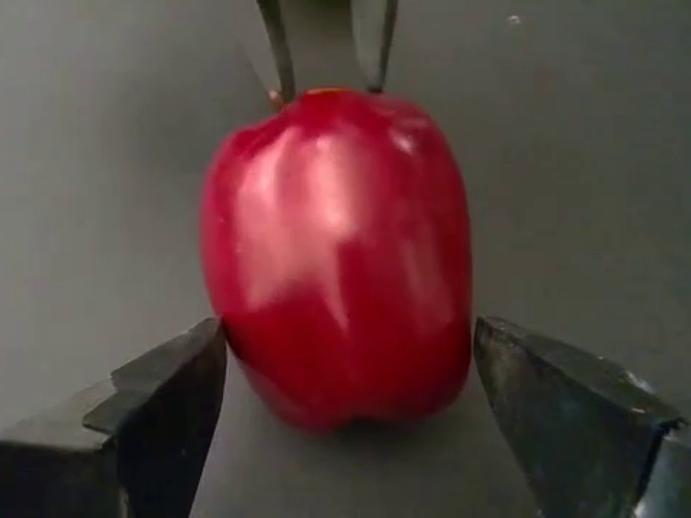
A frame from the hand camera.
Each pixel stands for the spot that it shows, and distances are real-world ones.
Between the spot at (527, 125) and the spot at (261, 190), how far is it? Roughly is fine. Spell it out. Fourteen centimetres.
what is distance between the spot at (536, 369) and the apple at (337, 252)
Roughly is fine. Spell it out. Four centimetres.
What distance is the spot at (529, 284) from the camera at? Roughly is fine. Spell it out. Sixteen centimetres.
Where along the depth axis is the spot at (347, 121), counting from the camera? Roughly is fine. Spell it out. Ten centimetres.
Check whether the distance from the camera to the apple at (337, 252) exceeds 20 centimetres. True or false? False.
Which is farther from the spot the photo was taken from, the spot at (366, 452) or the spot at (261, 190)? The spot at (366, 452).
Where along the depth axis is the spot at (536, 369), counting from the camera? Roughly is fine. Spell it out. Eight centimetres.
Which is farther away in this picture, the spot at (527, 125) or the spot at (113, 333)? The spot at (527, 125).
